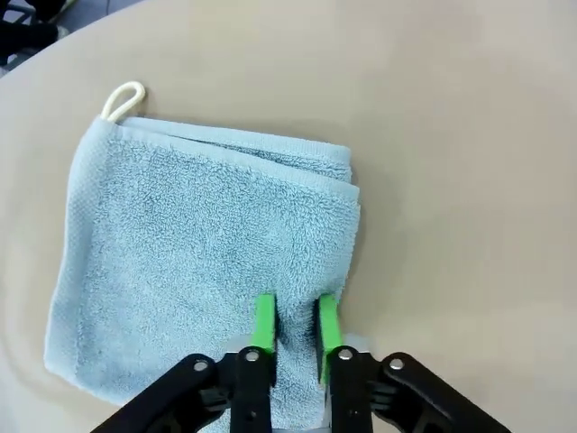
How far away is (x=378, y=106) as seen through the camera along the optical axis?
5.71 inches

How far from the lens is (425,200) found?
145mm

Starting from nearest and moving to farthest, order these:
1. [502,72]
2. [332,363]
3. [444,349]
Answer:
1. [332,363]
2. [502,72]
3. [444,349]

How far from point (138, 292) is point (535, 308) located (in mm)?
213

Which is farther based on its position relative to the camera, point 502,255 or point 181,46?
point 181,46

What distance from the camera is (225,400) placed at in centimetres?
9.2

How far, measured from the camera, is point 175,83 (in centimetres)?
16.6

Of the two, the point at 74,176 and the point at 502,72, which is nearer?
the point at 502,72

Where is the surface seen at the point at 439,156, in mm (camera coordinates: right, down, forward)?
(71, -32, 141)

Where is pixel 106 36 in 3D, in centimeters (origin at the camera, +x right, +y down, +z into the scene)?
(-12.6, -12.8, 17.4)

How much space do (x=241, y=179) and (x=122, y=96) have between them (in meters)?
0.108

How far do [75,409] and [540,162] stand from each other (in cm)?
40.6

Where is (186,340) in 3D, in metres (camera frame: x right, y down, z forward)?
(-0.054, 0.061, 0.156)

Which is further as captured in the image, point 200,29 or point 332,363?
point 200,29

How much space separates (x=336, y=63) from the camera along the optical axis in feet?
0.481

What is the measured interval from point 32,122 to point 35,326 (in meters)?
0.181

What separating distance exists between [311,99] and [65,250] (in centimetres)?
15.7

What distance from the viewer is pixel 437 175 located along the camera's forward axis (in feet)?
0.468

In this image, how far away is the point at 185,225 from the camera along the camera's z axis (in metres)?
0.149

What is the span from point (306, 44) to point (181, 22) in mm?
79

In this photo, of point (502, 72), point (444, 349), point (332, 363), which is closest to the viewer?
point (332, 363)

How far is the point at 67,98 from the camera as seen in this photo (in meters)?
0.186

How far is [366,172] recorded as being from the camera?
0.492 ft
